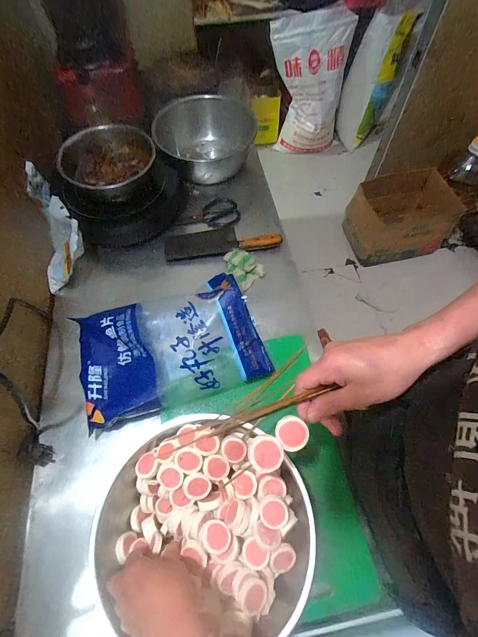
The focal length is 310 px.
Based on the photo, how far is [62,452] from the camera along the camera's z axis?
59.4cm

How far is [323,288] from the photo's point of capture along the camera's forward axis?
5.666ft

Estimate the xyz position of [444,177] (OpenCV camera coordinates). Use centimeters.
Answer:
(104.2, -71.7, 156.2)

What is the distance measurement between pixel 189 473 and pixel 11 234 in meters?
0.698

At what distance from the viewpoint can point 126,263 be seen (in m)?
0.807

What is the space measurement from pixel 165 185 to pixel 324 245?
56.02 inches

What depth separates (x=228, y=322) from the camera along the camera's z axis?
23.16 inches

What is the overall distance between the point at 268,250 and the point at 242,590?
2.305ft

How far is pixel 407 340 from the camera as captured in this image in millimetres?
317

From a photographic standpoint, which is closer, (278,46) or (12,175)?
(12,175)

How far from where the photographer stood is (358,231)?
1690 mm

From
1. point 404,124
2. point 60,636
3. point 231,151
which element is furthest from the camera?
point 404,124

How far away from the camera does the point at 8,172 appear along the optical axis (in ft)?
2.368

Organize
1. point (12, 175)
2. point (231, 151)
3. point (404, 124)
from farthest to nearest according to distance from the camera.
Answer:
point (404, 124) > point (231, 151) > point (12, 175)

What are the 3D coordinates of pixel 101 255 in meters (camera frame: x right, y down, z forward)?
(-0.351, -0.161, 0.786)

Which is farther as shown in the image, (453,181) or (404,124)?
(453,181)

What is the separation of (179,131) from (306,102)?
1195 millimetres

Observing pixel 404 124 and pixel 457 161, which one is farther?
pixel 457 161

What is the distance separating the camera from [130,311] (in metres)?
0.635

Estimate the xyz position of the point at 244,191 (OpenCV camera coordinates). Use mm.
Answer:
(16, -386, 935)

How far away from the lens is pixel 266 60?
1571 mm

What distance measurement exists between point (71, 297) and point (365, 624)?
846mm

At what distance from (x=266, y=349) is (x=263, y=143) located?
81.47 inches
